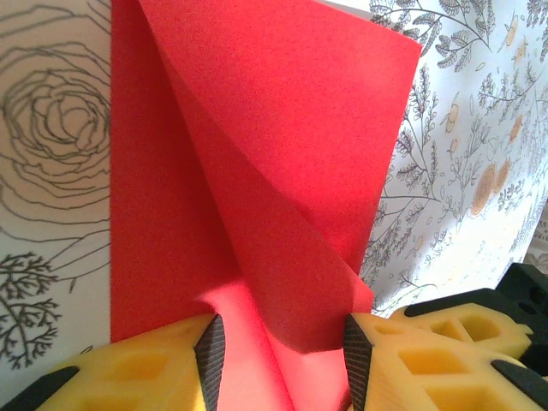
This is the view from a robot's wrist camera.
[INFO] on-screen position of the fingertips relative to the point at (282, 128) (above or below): below
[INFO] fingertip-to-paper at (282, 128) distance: 5 cm
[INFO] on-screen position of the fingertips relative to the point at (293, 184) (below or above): below
